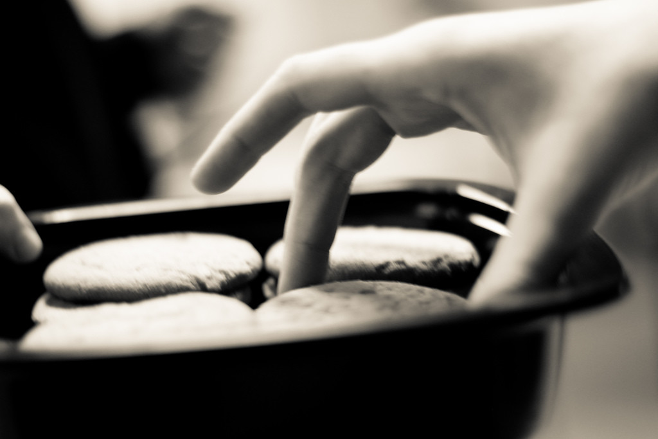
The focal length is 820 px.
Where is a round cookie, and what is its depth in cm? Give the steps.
Position in the image: (136, 323)
Edges: (27, 331), (252, 315)
Apparent size = √((252 − 27)² + (331 − 315)²) = 226 px
True size ≈ 7.2 cm
Depth = focal length × true size / apparent size = 820 × 7.2 / 226 = 26.1 cm
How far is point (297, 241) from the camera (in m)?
0.299
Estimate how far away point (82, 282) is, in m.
0.307
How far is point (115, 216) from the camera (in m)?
0.368
